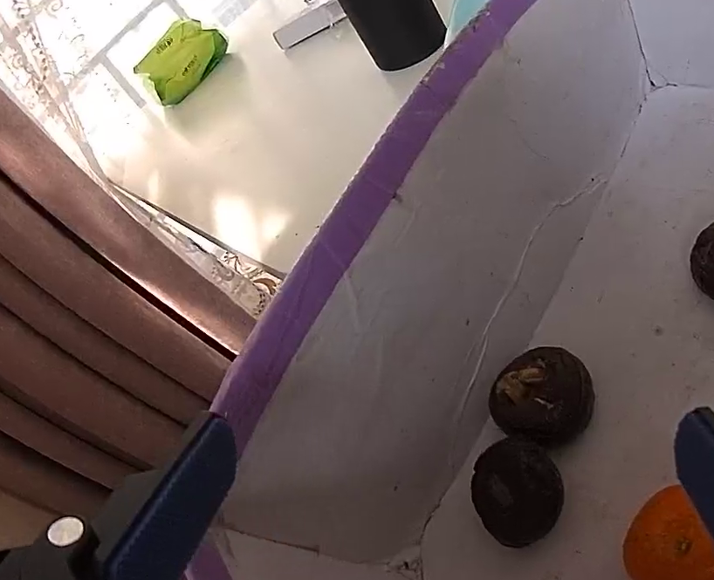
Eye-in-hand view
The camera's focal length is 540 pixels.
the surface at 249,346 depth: 139 millimetres
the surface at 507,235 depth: 207 millimetres
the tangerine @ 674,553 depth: 121 millimetres
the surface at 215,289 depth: 690 millimetres
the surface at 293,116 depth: 447 millimetres
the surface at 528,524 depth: 164 millimetres
